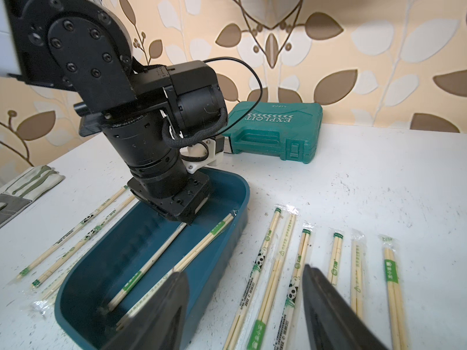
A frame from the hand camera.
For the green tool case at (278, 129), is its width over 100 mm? Yep
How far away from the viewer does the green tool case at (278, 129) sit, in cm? 44.6 cm
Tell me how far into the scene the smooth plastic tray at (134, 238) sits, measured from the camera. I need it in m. 0.315 m
